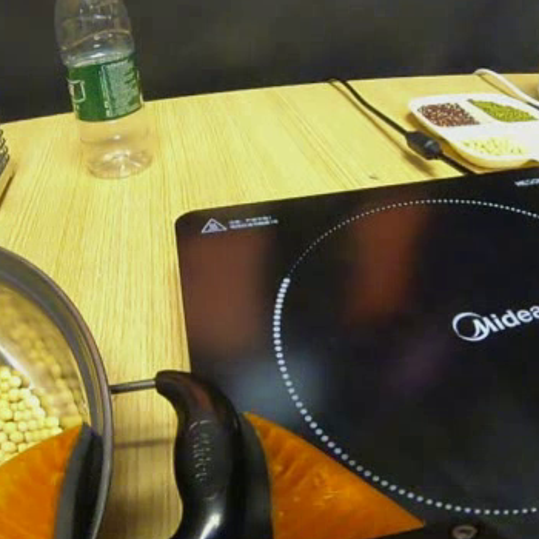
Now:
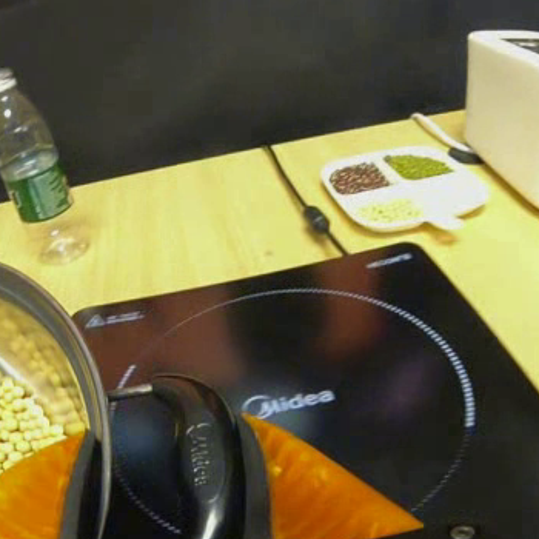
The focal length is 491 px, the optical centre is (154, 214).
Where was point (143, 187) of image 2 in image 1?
[202, 111]
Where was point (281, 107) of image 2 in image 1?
[344, 48]
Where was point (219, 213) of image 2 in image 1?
[301, 135]
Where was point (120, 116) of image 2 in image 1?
[176, 38]
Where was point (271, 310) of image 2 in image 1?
[435, 217]
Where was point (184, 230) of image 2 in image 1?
[264, 152]
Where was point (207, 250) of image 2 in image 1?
[298, 171]
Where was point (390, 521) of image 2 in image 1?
on the gripper
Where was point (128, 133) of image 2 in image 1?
[181, 58]
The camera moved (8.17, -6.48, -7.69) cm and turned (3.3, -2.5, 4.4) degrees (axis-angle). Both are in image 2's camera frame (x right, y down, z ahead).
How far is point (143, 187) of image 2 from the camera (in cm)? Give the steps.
Match in image 1: (202, 111)
Lens distortion: too large to triangulate
Depth by eye ≈ 62.0 cm
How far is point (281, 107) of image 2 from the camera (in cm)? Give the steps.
Match in image 1: (344, 48)
Lens distortion: too large to triangulate
Depth by eye ≈ 67.4 cm
